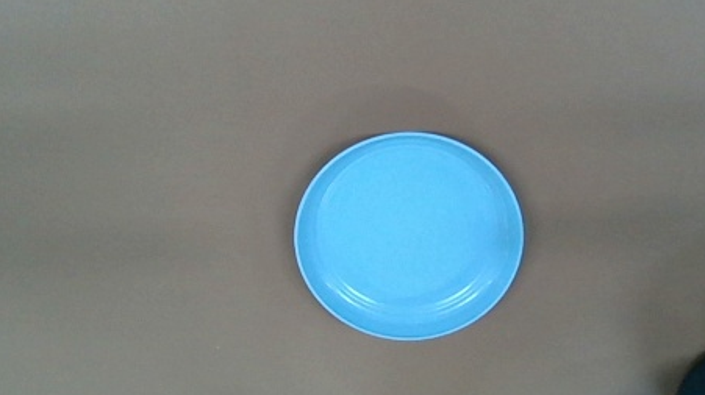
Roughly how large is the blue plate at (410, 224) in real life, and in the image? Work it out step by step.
Physical size ~ 19.9 cm
Opposite edges: (294, 236), (522, 236)
Size in pixels = 522 - 294 = 228 px
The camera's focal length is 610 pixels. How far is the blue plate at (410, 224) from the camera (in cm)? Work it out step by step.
Depth = focal length * physical size / size in pixels = 610 * 19.9 / 228 = 53.2 cm
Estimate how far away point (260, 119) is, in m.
0.511
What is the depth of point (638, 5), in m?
0.471
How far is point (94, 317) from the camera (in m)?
0.584
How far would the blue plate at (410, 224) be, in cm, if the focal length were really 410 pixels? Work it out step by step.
Depth = focal length * physical size / size in pixels = 410 * 19.9 / 228 = 35.8 cm
